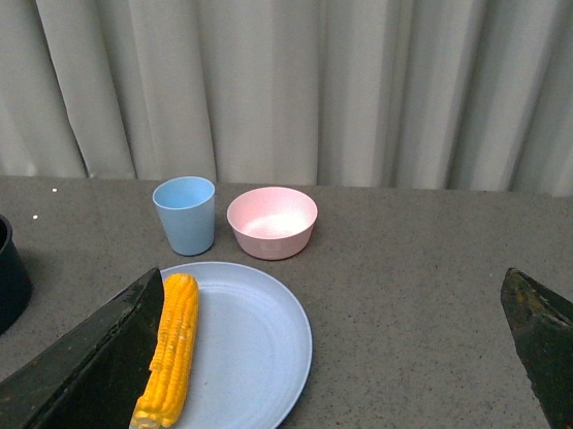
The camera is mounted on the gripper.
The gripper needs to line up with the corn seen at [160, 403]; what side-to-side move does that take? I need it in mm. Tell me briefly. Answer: 110 millimeters left.
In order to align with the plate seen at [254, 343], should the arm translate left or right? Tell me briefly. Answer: Left.
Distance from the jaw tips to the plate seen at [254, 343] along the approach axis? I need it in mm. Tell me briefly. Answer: Close to 203 millimeters.
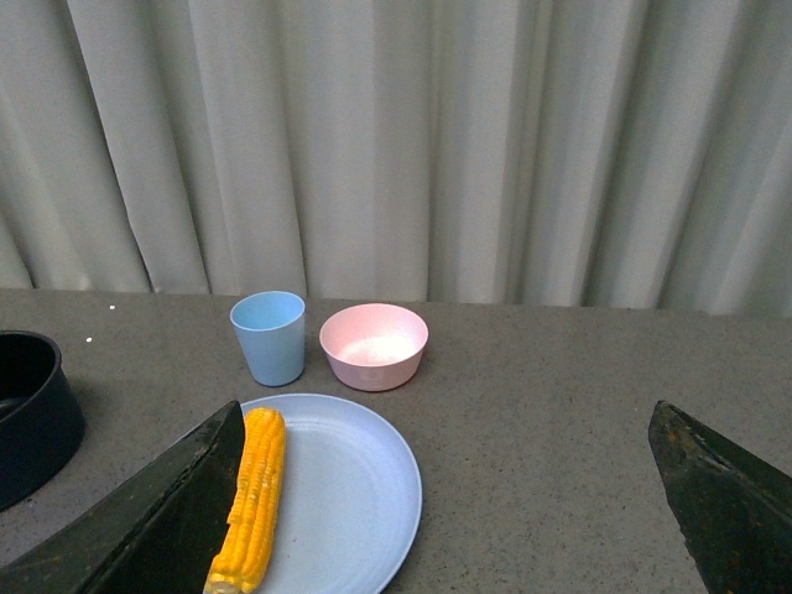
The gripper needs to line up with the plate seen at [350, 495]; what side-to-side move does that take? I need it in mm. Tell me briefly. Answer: 47 millimeters left.
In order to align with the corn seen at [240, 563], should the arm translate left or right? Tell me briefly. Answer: Left.
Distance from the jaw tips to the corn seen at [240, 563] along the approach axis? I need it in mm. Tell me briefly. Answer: Close to 114 millimeters.
